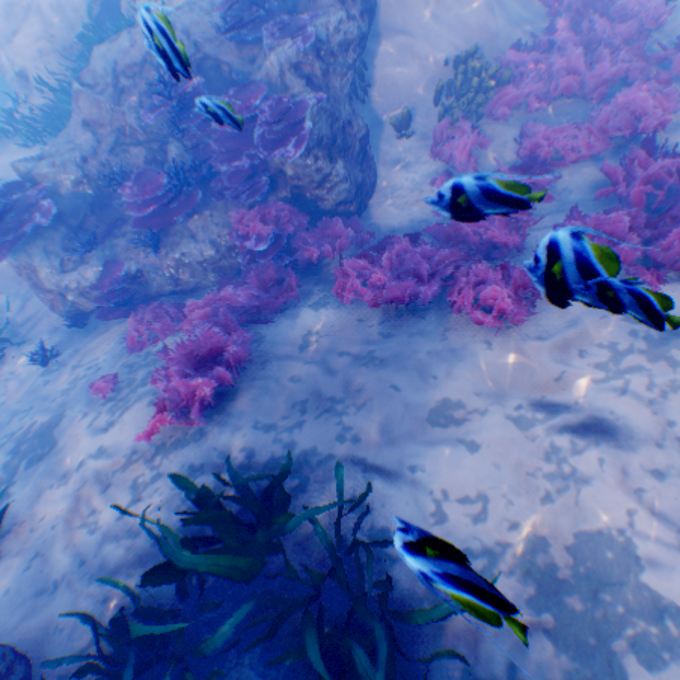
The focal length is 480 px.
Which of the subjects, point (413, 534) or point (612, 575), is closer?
point (413, 534)

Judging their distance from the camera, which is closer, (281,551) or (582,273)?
(582,273)

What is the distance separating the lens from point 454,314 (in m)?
6.17

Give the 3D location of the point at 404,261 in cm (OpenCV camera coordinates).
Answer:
(93, -113, 677)

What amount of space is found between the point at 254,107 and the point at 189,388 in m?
5.09

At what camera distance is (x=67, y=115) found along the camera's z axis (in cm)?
1246

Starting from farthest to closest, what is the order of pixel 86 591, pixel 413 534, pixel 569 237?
1. pixel 86 591
2. pixel 569 237
3. pixel 413 534

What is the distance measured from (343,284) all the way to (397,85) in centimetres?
545

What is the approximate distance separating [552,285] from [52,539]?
19.5 feet

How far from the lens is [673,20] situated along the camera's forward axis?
367 inches

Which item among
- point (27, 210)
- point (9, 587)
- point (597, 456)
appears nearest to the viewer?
point (597, 456)

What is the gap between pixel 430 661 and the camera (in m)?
3.70

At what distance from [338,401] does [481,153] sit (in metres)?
6.08

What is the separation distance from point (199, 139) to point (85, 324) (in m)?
4.28

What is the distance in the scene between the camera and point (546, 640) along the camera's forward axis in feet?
13.0

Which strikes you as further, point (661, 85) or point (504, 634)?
point (661, 85)

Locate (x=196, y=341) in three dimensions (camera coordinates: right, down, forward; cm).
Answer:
(-174, 0, 595)

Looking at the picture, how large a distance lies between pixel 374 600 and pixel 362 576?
0.43m

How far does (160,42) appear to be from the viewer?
354cm

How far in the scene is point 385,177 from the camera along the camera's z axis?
31.1 ft

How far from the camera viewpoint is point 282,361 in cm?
631

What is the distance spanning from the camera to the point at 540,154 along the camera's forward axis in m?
7.89

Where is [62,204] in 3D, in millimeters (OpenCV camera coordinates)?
(-5335, -2647, 9334)
